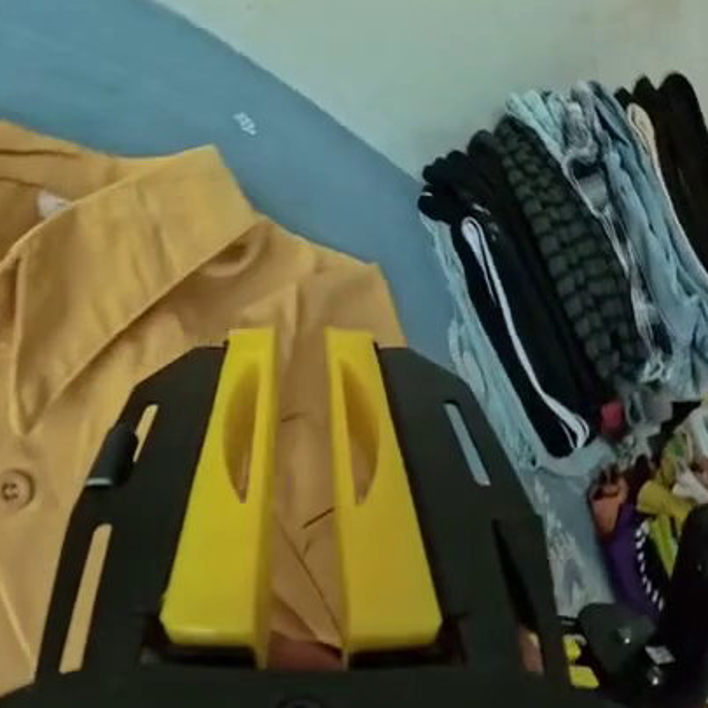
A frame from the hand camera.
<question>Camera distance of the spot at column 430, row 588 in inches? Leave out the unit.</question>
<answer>2.7</answer>
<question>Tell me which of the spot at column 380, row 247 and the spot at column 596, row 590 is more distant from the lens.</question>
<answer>spot at column 596, row 590</answer>
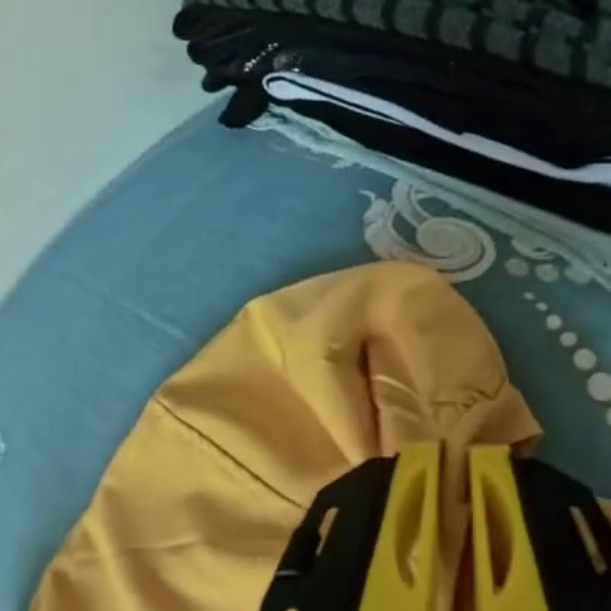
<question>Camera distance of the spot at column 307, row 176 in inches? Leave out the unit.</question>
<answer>15.1</answer>
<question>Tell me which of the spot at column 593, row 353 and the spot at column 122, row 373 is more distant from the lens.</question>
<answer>spot at column 122, row 373</answer>
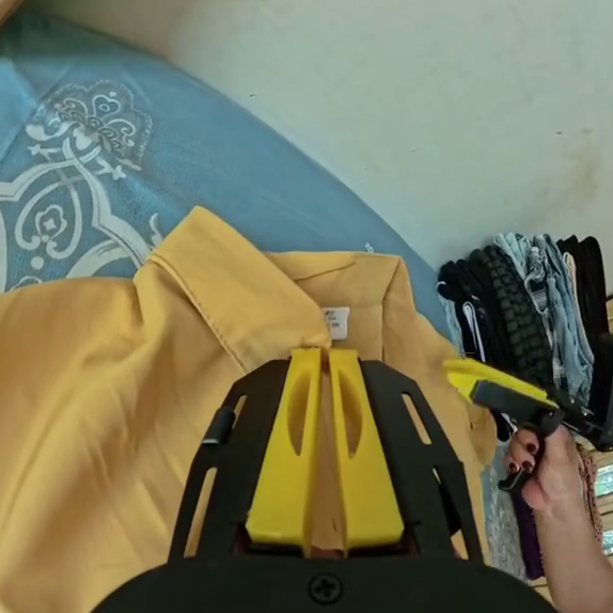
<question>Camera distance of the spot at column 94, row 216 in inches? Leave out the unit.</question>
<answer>7.0</answer>
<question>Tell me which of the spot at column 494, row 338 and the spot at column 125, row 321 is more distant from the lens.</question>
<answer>spot at column 494, row 338</answer>
